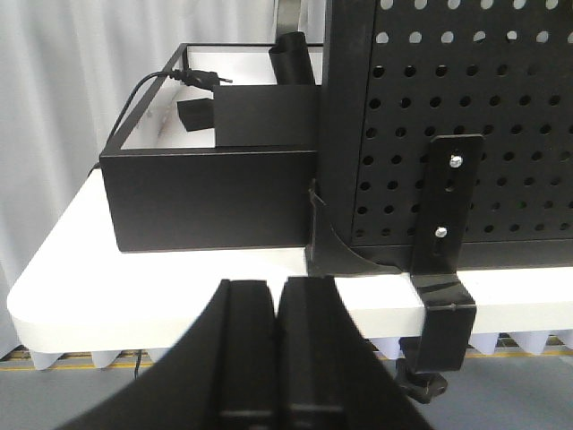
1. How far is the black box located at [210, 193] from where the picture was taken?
0.283m
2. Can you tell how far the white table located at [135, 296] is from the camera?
0.269m
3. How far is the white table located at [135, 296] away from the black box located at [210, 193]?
0.077m
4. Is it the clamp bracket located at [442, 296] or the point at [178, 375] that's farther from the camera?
the clamp bracket located at [442, 296]
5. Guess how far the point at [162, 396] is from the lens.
0.067m
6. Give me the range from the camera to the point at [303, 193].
0.287m
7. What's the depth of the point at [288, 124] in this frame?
0.281m
